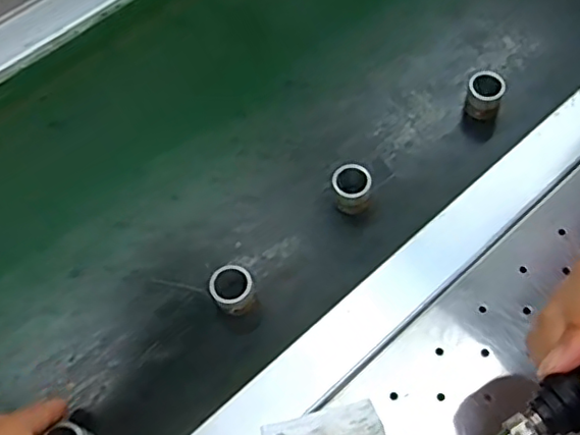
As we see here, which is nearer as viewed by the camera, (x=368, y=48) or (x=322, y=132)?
(x=322, y=132)

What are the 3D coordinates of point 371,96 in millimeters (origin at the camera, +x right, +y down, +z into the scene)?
(61, -86, 454)

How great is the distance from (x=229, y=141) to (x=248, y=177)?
34 millimetres

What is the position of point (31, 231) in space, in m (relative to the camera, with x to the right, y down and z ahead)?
(-0.169, 0.012, 0.434)

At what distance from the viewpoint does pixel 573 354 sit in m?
0.212

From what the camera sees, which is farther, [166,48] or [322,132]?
[166,48]

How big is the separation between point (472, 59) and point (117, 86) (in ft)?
0.865

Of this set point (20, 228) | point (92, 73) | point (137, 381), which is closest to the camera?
point (137, 381)

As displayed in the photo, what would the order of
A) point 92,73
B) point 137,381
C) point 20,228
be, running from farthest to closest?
point 92,73
point 20,228
point 137,381

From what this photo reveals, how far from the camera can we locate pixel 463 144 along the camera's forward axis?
44.0 cm

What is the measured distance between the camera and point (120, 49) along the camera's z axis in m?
0.501

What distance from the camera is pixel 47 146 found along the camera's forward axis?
46.5 cm

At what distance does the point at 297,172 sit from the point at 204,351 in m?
0.137

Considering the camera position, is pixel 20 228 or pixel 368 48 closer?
pixel 20 228

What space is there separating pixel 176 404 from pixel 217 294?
69 millimetres

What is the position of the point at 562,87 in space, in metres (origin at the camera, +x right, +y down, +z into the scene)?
(0.206, -0.098, 0.458)

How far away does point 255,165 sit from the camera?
1.450 ft

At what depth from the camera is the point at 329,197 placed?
0.417 meters

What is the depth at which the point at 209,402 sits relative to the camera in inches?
14.30

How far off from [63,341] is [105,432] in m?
0.066

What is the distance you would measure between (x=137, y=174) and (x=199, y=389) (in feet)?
0.529

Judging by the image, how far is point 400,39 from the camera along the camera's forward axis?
50.1cm

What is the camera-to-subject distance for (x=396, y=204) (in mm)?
413
